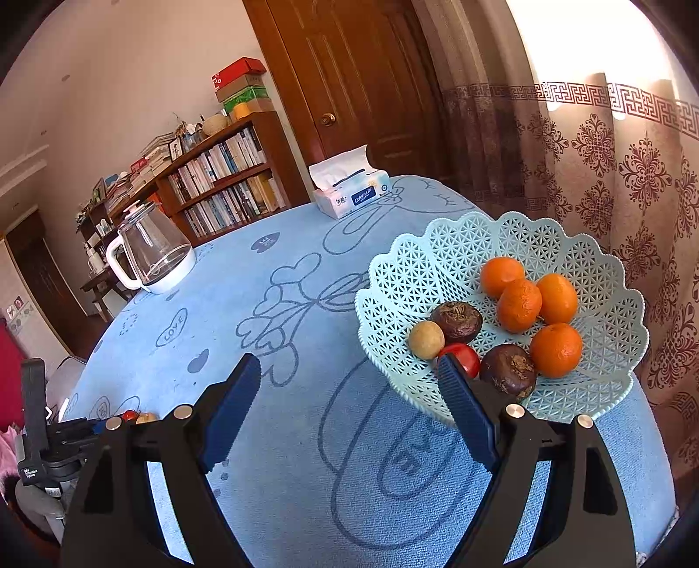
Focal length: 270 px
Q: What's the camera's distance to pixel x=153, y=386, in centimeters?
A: 26.2
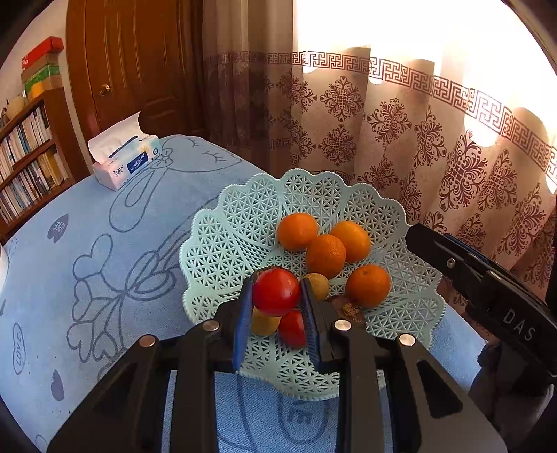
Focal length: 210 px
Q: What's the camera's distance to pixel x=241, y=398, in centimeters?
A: 12.2
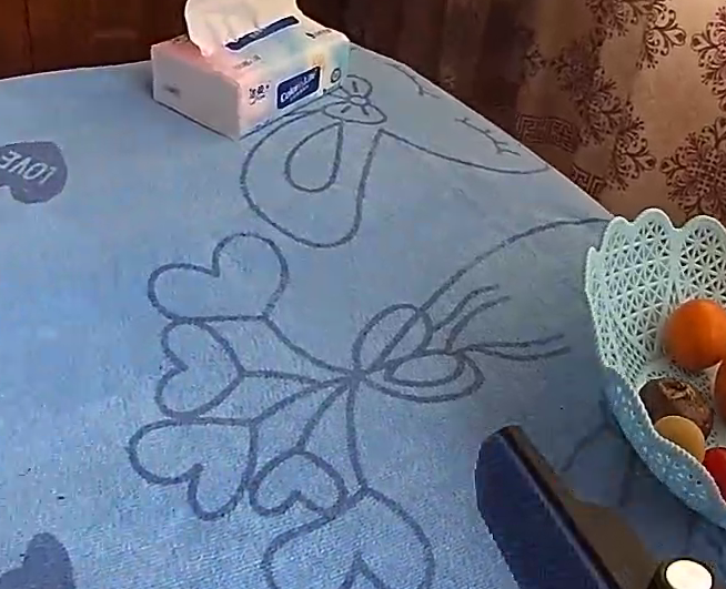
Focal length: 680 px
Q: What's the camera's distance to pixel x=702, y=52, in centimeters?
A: 70.1
